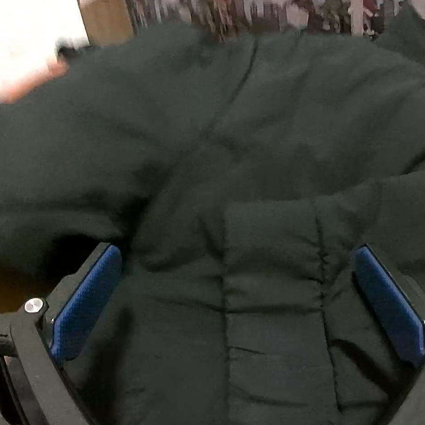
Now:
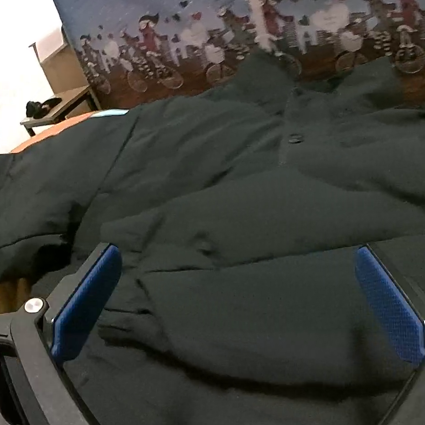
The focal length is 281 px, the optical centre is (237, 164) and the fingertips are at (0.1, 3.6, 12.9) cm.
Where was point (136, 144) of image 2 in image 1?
[270, 78]
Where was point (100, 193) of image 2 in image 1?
[207, 146]
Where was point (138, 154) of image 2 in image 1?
[278, 93]
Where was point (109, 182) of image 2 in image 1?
[225, 130]
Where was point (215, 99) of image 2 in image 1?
[376, 45]
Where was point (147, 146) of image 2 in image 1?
[292, 84]
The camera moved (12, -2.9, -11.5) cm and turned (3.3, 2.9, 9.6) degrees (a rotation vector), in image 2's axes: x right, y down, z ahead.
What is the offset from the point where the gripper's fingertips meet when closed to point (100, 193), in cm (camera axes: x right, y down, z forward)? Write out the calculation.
In image 1: (207, 146)
Lens distortion: too large to triangulate
Estimated depth ≈ 27.3 cm
Right of the camera ≈ -14.6 cm
Down from the camera ≈ 3.1 cm
From the fingertips = (right, down, depth) − fingertips = (-14.6, 3.1, 27.3) − (0.1, 3.6, 12.9) = (-14.7, -0.5, 14.4) cm
Is that point where the fingertips would close? no
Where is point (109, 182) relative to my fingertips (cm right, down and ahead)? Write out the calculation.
In image 1: (225, 130)
Lens distortion: too large to triangulate
Estimated depth ≈ 28.1 cm
Right of the camera ≈ -13.8 cm
Down from the camera ≈ 1.9 cm
From the fingertips = (right, down, depth) − fingertips = (-13.8, 1.9, 28.1) − (0.1, 3.6, 12.9) = (-13.9, -1.7, 15.2) cm
Is that point where the fingertips would close? no
